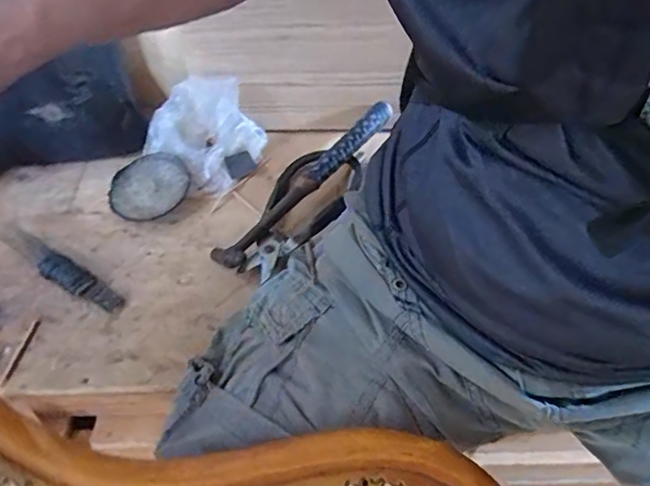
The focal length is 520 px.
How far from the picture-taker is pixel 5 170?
0.625m

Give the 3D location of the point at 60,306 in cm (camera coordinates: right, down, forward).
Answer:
(-26.9, 6.5, 52.3)

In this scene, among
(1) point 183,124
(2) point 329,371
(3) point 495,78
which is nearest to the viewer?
(3) point 495,78

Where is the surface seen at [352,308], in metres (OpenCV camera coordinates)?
(0.021, 0.051, 0.398)

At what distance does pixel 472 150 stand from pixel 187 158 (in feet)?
1.409

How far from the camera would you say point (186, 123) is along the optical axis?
630 millimetres

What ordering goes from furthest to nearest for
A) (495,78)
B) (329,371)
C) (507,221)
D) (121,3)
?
(329,371)
(121,3)
(507,221)
(495,78)

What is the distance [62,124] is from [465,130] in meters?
0.499

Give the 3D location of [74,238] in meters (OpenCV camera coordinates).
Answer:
(-0.283, -0.005, 0.583)

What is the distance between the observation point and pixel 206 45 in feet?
2.030

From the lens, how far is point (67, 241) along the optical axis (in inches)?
22.91

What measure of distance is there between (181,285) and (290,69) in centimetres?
31.0

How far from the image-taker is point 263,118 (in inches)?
27.23

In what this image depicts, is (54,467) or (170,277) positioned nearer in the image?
(54,467)

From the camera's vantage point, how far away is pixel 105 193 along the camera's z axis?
61.9 cm

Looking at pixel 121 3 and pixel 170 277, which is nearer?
pixel 121 3

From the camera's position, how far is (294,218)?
610 millimetres

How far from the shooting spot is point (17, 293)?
52.8 cm

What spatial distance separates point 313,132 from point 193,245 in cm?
23.6

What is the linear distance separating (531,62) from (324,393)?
0.856 ft

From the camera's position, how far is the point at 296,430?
1.238ft

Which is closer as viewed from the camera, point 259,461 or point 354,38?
point 259,461

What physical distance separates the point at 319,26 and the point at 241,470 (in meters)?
0.507
